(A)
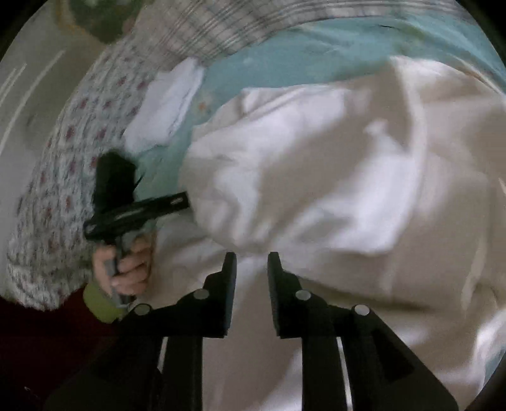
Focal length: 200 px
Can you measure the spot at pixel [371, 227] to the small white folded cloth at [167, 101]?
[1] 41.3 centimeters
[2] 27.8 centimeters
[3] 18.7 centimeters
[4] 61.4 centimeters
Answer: 4
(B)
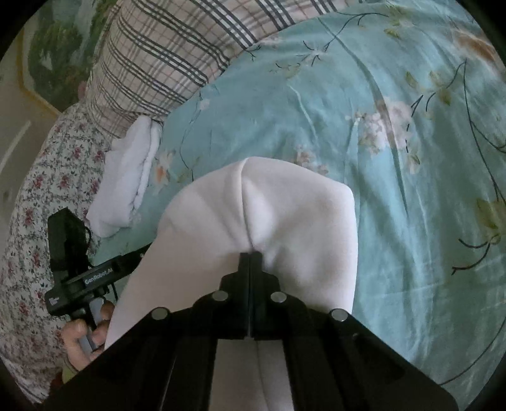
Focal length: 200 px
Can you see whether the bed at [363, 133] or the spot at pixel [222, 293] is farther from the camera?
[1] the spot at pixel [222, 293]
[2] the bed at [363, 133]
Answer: 2
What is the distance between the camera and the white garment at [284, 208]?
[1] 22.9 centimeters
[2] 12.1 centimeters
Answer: 2
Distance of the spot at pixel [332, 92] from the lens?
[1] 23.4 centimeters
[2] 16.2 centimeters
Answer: 2
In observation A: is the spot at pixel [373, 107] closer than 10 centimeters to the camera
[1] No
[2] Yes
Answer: 1
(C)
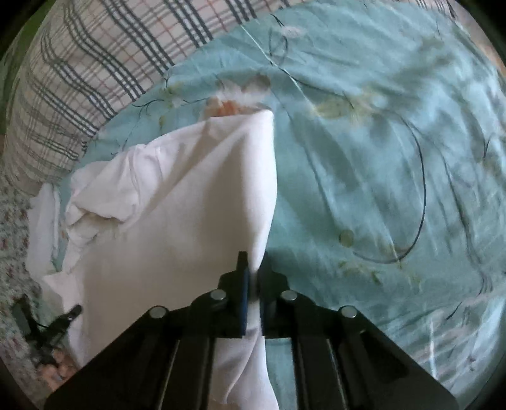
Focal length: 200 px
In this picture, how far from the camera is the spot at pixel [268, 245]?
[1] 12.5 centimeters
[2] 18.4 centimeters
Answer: 1
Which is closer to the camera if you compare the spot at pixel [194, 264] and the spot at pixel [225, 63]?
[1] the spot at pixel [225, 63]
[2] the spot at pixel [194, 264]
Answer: 2
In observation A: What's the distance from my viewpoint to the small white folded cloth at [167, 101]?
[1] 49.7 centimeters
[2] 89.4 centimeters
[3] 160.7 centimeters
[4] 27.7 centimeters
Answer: 1
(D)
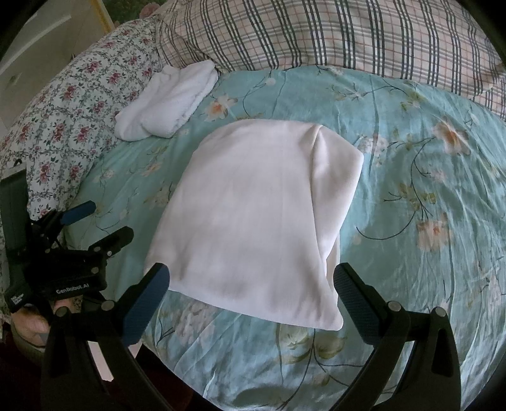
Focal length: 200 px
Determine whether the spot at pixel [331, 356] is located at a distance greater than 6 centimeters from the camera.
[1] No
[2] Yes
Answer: 2
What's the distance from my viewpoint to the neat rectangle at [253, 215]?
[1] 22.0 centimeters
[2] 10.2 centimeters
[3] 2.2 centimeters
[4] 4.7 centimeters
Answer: 1
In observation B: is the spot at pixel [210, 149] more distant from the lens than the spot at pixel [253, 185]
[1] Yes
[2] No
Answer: 1
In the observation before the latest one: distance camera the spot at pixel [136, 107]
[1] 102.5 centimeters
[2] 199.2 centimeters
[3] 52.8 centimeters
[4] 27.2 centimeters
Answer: 4
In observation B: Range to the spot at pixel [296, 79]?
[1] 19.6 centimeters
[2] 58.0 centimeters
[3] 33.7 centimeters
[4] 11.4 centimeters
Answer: 1
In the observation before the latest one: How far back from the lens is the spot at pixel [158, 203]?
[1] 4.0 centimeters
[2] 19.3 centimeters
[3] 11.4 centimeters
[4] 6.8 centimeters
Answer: 2
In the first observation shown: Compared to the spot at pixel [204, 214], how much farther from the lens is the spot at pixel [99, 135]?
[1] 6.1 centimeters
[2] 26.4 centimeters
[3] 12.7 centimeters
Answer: 2
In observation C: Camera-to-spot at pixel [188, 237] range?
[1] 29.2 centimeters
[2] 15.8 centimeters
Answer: 2
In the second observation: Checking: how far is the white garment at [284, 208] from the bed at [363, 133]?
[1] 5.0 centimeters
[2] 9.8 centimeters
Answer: 2
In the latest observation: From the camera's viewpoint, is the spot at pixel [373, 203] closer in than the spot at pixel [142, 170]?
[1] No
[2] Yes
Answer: 2
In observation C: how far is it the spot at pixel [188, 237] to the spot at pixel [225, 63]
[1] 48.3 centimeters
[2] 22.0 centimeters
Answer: 2
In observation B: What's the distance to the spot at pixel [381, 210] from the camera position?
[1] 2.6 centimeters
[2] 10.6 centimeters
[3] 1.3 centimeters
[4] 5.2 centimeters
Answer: 2
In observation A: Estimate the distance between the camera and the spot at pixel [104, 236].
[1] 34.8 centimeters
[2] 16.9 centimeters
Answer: 2
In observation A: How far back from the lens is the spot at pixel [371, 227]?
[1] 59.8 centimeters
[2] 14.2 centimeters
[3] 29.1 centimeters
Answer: 2
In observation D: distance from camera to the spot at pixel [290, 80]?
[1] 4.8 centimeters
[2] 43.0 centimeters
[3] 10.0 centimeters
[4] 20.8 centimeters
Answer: 2
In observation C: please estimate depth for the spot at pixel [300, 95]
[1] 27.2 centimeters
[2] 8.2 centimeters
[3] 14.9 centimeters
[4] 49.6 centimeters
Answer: 3
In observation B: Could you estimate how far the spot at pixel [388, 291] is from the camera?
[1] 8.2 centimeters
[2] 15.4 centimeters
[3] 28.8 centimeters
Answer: 1
